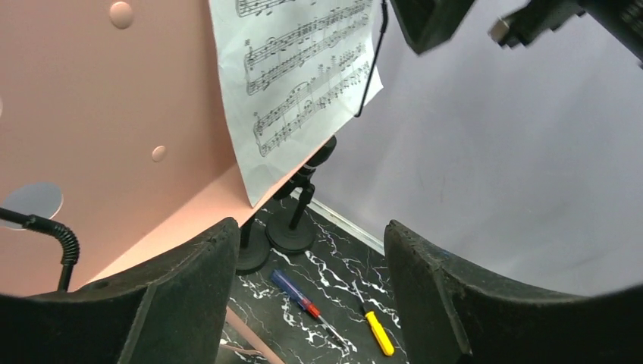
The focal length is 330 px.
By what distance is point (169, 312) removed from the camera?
0.079 m

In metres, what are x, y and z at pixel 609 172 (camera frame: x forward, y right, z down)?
(0.479, 0.434, -0.019)

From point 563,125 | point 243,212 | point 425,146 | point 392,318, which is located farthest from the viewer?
point 392,318

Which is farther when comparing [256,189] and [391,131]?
[391,131]

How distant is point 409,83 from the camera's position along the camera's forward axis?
0.559m

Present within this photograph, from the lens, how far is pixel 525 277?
2.179 ft

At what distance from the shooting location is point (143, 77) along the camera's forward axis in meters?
0.133

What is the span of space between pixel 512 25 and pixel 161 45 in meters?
0.147

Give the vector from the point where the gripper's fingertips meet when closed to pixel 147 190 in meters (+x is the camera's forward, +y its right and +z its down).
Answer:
(0.014, -0.082, -0.015)

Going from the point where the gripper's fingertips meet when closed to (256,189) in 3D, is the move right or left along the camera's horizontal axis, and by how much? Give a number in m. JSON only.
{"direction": "left", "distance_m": 0.035}

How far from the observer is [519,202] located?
574mm

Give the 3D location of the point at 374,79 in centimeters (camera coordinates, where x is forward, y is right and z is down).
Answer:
(32.2, 5.8, -10.4)

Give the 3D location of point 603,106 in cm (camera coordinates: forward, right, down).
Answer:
(43.8, 38.9, -10.6)

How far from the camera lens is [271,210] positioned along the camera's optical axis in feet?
2.466

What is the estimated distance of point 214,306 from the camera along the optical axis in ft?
0.373

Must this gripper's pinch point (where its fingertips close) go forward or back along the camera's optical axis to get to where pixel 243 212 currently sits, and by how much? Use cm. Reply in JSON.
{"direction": "forward", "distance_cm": 5.4}

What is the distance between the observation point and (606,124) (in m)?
0.447

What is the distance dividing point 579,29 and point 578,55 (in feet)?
0.109

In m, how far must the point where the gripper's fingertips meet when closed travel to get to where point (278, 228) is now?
0.571

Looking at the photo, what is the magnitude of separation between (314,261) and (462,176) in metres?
0.341

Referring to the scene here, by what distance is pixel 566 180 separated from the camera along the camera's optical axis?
514 millimetres

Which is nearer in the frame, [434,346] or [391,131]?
[434,346]

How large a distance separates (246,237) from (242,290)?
98 millimetres

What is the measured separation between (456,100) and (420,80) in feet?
0.222

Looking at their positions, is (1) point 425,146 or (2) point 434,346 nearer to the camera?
(2) point 434,346

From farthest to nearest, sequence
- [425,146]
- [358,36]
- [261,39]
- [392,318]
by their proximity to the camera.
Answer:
1. [392,318]
2. [425,146]
3. [358,36]
4. [261,39]

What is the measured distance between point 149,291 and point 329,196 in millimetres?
762
